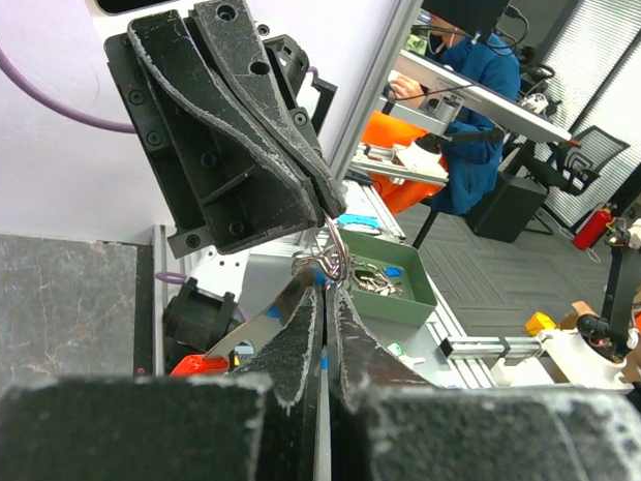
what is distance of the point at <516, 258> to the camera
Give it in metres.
Roughly 3.11 meters from the viewpoint.
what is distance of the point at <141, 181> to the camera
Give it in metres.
Roughly 0.75 meters from the viewpoint.
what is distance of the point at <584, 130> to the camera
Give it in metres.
Roughly 3.70 meters from the viewpoint.
